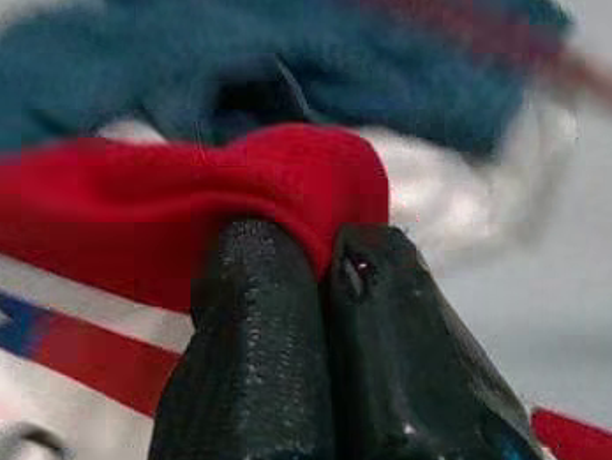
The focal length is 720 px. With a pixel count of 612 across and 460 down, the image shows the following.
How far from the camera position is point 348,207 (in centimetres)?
10.0

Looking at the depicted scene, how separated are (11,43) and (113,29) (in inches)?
2.40

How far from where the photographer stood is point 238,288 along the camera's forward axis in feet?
0.238

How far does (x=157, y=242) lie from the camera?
0.109 m

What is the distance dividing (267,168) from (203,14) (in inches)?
11.86

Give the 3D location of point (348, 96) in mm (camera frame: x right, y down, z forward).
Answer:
(18, -58, 312)

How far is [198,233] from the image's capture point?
98 millimetres

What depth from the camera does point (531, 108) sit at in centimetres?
34.4

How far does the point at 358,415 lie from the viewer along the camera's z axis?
2.51 inches

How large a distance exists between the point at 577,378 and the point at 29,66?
0.318m

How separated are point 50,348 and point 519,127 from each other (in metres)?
0.248

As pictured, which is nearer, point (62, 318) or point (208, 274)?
point (208, 274)

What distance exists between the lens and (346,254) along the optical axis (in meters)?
0.083

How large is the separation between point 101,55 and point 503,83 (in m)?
0.220

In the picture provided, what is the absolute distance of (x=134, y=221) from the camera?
10.8 centimetres

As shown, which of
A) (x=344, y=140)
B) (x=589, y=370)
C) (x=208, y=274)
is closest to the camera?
(x=208, y=274)

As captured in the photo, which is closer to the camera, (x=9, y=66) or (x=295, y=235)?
(x=295, y=235)

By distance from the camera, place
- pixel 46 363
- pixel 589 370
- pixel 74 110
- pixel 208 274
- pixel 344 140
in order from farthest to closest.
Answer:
1. pixel 74 110
2. pixel 589 370
3. pixel 46 363
4. pixel 344 140
5. pixel 208 274

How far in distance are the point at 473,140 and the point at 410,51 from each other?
0.060 m

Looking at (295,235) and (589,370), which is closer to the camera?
(295,235)

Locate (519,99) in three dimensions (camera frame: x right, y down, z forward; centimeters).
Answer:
(8.9, -5.4, 30.4)

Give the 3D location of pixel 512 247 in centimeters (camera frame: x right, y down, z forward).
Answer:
(8.1, 0.7, 29.2)

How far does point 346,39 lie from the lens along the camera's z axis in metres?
0.334
